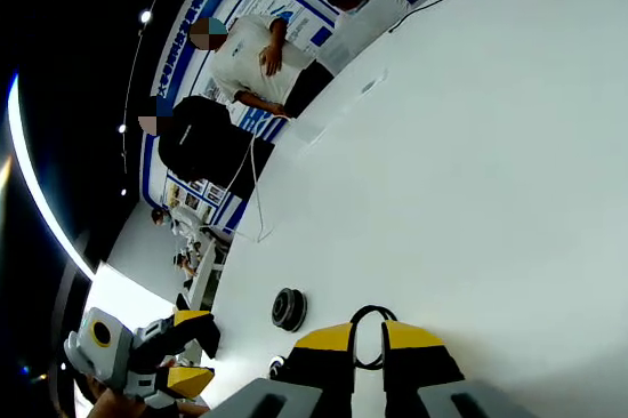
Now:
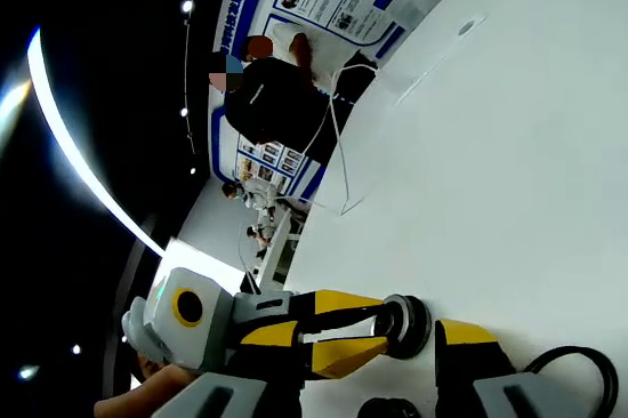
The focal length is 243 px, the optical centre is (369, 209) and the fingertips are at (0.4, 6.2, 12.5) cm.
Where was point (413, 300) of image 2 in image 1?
[296, 293]
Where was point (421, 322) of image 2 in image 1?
[299, 308]
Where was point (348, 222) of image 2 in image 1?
[265, 247]
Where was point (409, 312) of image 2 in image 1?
[291, 301]
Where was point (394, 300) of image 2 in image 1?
[284, 292]
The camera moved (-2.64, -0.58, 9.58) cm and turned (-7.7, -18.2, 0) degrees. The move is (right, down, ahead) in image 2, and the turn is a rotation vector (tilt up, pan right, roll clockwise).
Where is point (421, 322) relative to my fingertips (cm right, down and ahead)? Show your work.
Same point in image 1: (299, 308)
Lens distortion: small
With the camera's turn undone = (299, 308) rotated by (7.7, 18.2, 0) degrees = (379, 269)
Parallax in y = 269 - 322 = -53 px
Pixels from centre = 269 - 209 = 60 px
Depth = (focal length × move down - pixels from centre × move ahead) / parallax = (243 × (-0.58) - 60 × 9.58) / (-53) = (-140.94 - 574.8) / (-53) = -715.74 / (-53) = 13.5 cm
Right of the camera ≈ 3.2 cm
Down from the camera ≈ 6.9 cm
Offset = (right, down, depth) - fingertips = (3.2, 6.9, 13.5) - (0.4, 6.2, 12.5) = (2.8, 0.7, 1.0) cm
Between the fingers? maybe
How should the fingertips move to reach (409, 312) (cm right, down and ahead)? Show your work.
Same point in image 1: (291, 301)
Lens distortion: small
With the camera's turn undone = (291, 301) rotated by (7.7, 18.2, 0) degrees = (372, 262)
Parallax in y = 262 - 312 = -50 px
Pixels from centre = 262 - 209 = 53 px
Depth = (focal length × move down - pixels from centre × move ahead) / parallax = (243 × (-0.58) - 53 × 9.58) / (-50) = (-140.94 - 507.74) / (-50) = -648.68 / (-50) = 13.0 cm
Right of the camera ≈ 2.3 cm
Down from the camera ≈ 5.9 cm
Offset = (right, down, depth) - fingertips = (2.3, 5.9, 13.0) - (0.4, 6.2, 12.5) = (1.9, -0.3, 0.5) cm
Between the fingers? yes
